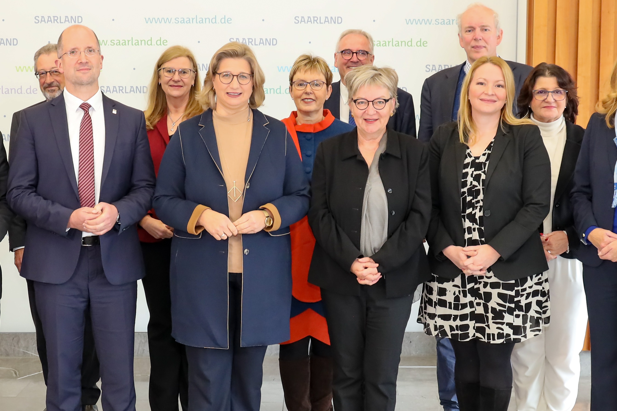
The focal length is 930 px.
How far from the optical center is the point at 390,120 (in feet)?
15.4

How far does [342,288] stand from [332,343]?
0.77ft

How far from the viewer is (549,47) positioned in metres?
6.09

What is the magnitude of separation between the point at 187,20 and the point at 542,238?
314 centimetres

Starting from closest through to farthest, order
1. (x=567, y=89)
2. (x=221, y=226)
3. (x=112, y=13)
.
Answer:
(x=221, y=226) < (x=567, y=89) < (x=112, y=13)

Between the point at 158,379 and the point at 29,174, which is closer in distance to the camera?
the point at 29,174

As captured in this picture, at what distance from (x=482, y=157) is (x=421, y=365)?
105 inches

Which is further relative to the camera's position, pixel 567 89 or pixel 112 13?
pixel 112 13

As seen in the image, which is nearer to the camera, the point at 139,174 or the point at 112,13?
the point at 139,174

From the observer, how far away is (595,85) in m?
6.16

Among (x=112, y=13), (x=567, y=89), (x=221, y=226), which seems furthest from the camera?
(x=112, y=13)

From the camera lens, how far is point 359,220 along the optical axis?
3.71 metres

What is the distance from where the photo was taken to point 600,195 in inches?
147

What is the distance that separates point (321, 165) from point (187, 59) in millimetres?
928

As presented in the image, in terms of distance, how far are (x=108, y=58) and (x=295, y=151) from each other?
107 inches

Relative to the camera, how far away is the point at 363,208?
3.71 meters

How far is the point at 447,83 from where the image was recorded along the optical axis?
483 cm

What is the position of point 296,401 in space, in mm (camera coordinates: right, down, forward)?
(-58, 901, 4258)

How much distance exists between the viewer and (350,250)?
3.64m

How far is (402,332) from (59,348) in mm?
1389

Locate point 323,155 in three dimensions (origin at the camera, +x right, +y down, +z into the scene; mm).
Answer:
(59, -201, 3802)

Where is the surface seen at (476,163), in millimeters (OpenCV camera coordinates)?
(669, -167, 3771)

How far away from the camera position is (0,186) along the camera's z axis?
12.3ft
